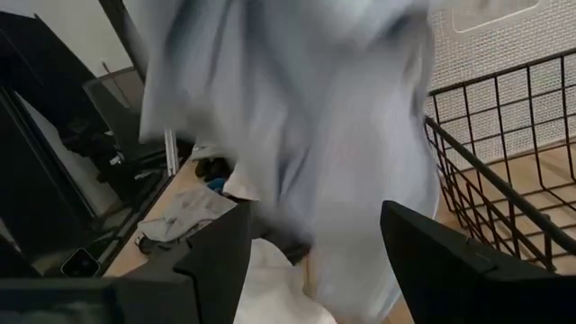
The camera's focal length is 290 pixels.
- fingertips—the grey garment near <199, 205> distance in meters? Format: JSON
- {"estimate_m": 0.320}
